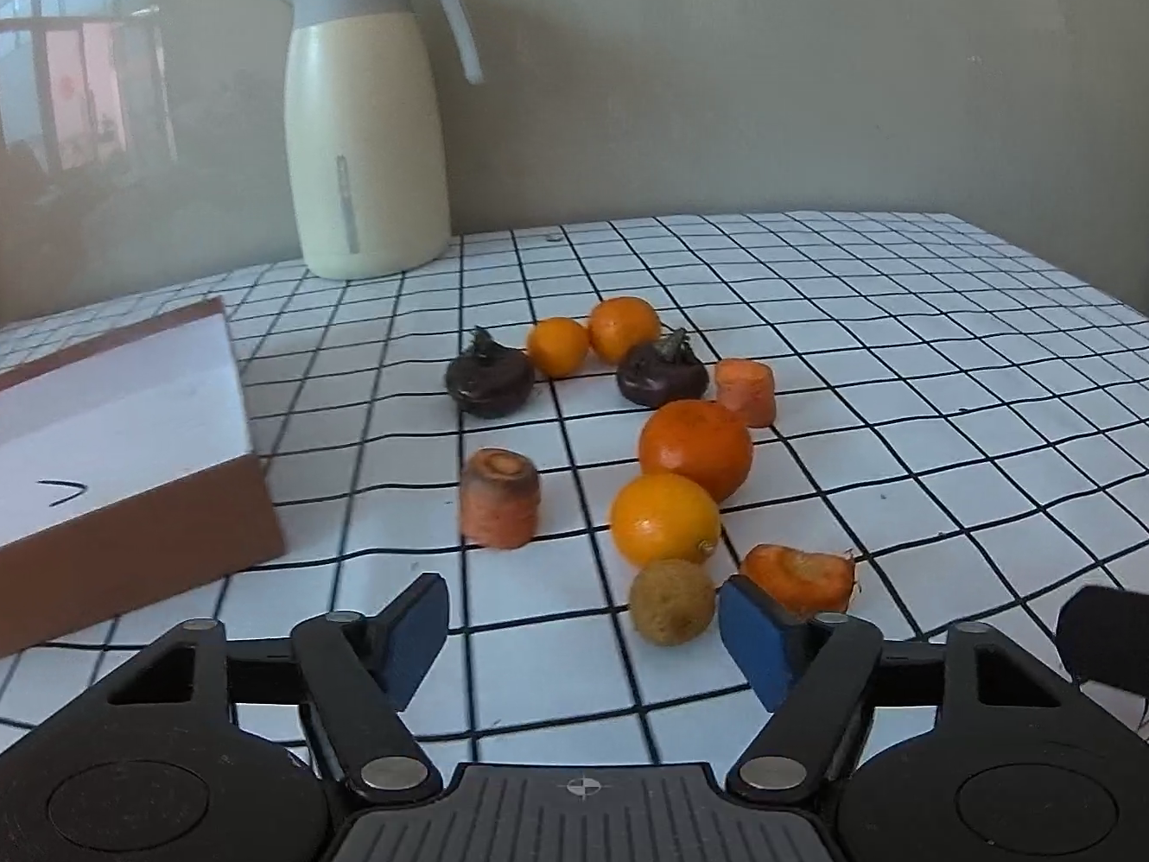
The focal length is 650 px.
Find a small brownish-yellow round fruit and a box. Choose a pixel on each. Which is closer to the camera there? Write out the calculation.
Small brownish-yellow round fruit: at (673, 592), depth ~ 18.3 cm
Box: at (92, 484), depth ~ 26.1 cm
Depths: 18.3 < 26.1
Answer: small brownish-yellow round fruit
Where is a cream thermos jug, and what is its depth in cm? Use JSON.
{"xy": [366, 152], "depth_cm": 44.3}
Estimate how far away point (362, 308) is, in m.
0.444
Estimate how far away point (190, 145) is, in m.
0.506
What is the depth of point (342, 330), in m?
0.414
